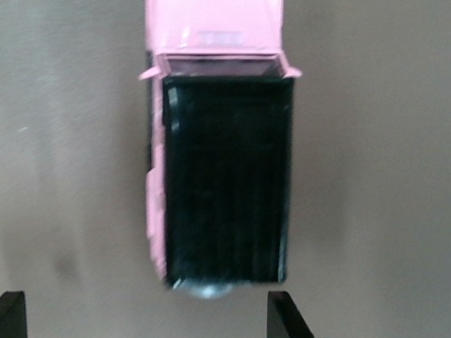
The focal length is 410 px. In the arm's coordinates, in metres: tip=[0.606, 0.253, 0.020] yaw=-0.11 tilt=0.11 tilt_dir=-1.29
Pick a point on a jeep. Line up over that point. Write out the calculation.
Jeep: pixel (217, 113)
Where the gripper would land: (148, 269)
Offset right in the picture ≈ 0.024 m
Offset up in the picture ≈ 0.077 m
Picture right, in the arm's axes = (cos(yaw), sin(yaw)) = (cos(-0.11), sin(-0.11)) = (0.994, -0.110)
Picture up, in the arm's axes = (-sin(yaw), cos(yaw)) = (0.110, 0.994)
Move = offset right × picture right + offset up × picture up = 0.024 × (0.994, -0.110) + 0.077 × (0.110, 0.994) = (0.032, 0.074) m
Goal = tip + move = (0.606, 0.253) + (0.032, 0.074) = (0.638, 0.327) m
Length of the move = √(0.032² + 0.074²) = 0.081 m
Lined up to begin with (within 0.02 m)? 0.081 ≥ 0.02, so no
